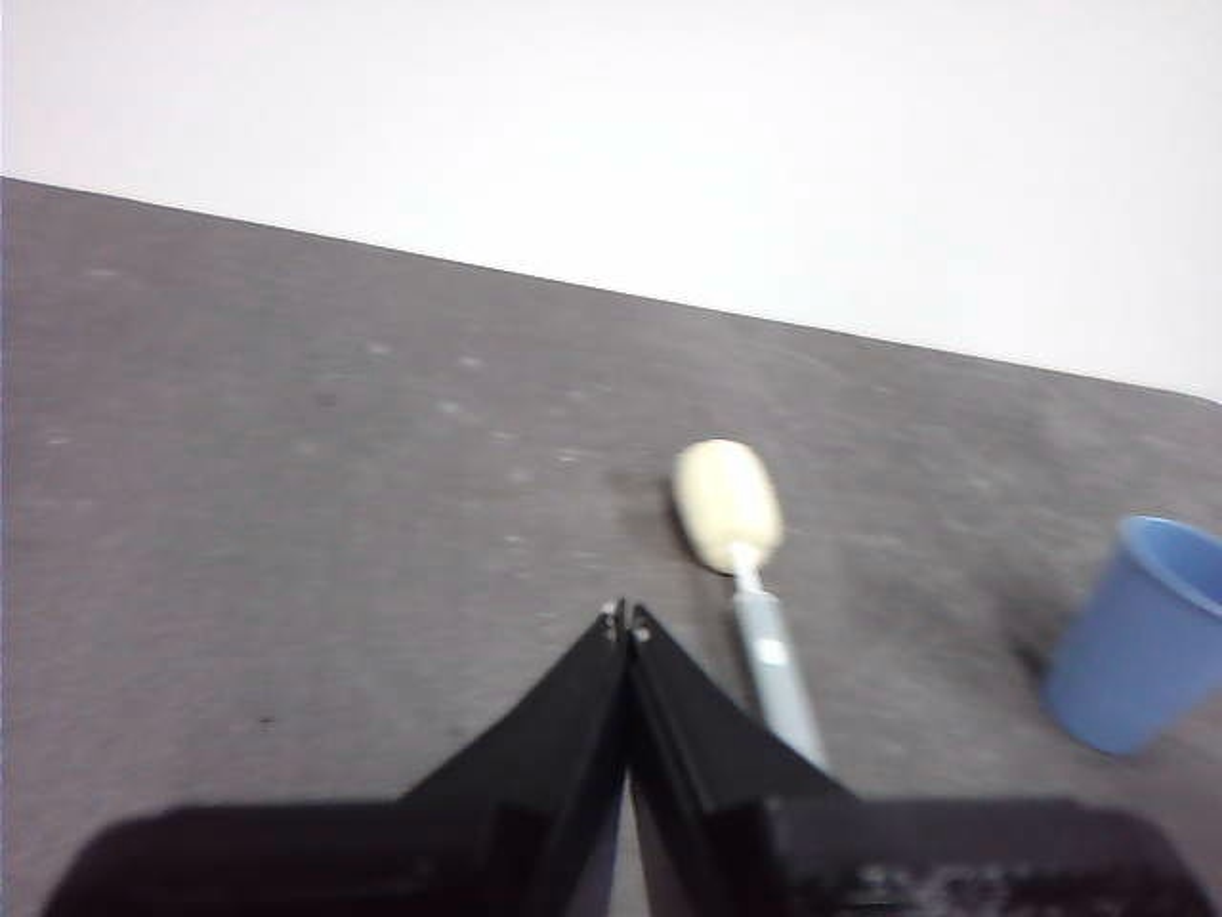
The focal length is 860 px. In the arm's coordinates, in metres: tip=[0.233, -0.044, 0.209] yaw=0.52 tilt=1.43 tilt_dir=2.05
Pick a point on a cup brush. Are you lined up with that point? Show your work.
Cup brush: pixel (747, 572)
Spot straight below the gripper: below the picture
Error right in the picture ≈ 0.113 m
Error up in the picture ≈ 0.273 m
Picture right, in the arm's axes = (cos(yaw), sin(yaw)) = (cos(0.52), sin(0.52)) = (0.868, 0.497)
Picture up, in the arm's axes = (-sin(yaw), cos(yaw)) = (-0.497, 0.868)
Move = error right * picture right + error up * picture up = 0.113 * (0.868, 0.497) + 0.273 * (-0.497, 0.868) = (-0.038, 0.293) m
Target = tip + move = (0.233, -0.044) + (-0.038, 0.293) = (0.195, 0.249) m
Distance to move = sqrt((-0.038)^2 + 0.293^2) = 0.295 m
Lined up (within 0.02 m)? 0.295 >= 0.02, so no
